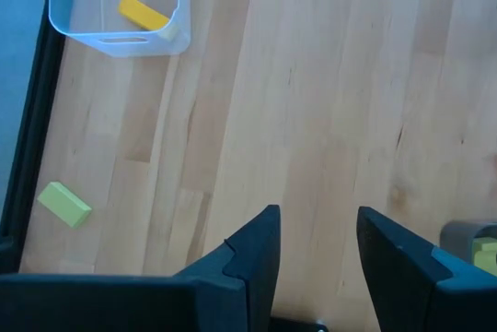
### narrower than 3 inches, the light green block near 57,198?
yes

